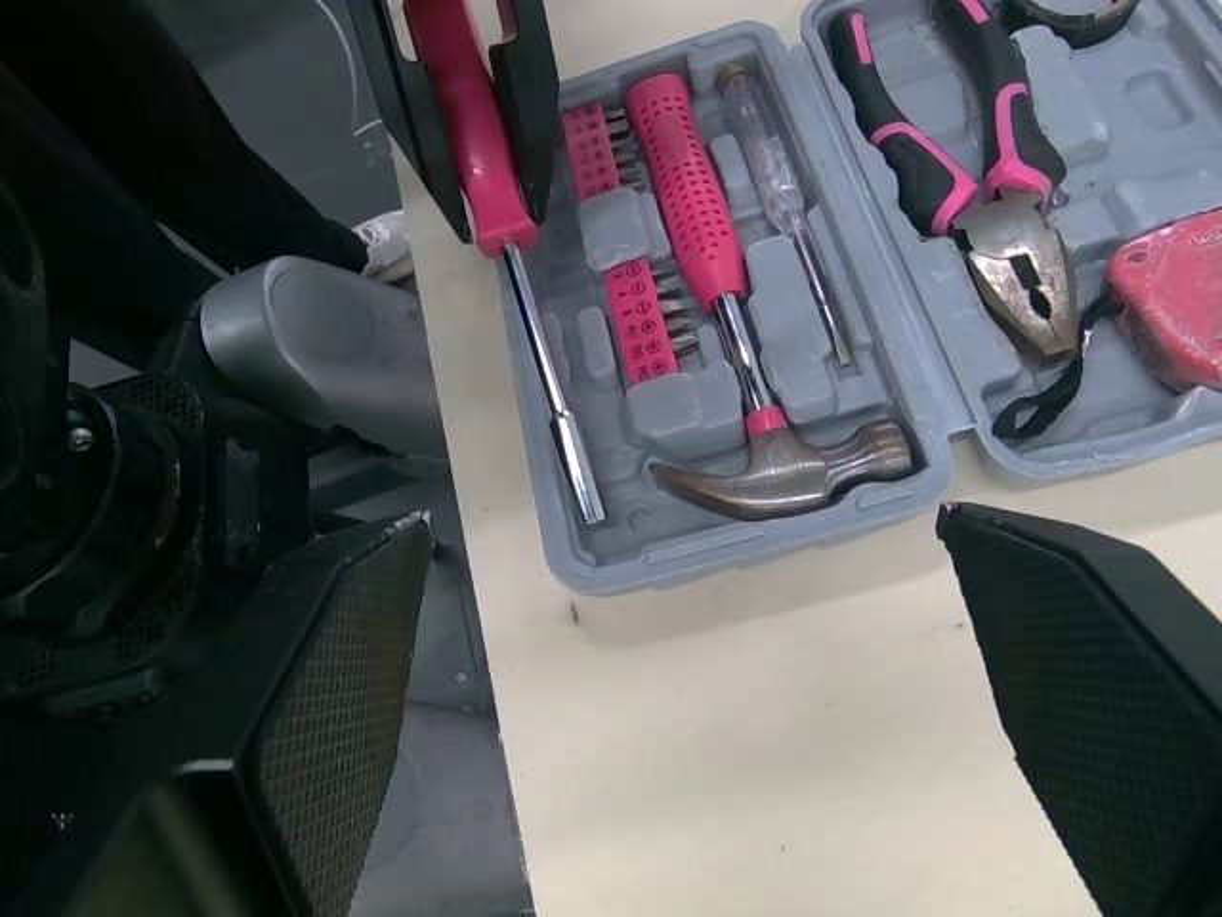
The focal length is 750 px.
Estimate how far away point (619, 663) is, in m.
0.223
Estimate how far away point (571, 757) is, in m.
0.216
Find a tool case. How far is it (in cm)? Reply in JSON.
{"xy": [1127, 106], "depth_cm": 24.4}
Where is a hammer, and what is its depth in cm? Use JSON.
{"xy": [791, 478], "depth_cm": 21.7}
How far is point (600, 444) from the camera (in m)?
0.241
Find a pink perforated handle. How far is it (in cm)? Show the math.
Pixel: (697, 218)
Endpoints: (659, 200), (719, 180)
Size in the image = √((719 - 659)² + (200 - 180)²) = 63 px
Real size ≈ 2.2 cm
Depth = focal length × real size / size in the image = 750 × 2.2 / 63 = 26.2 cm
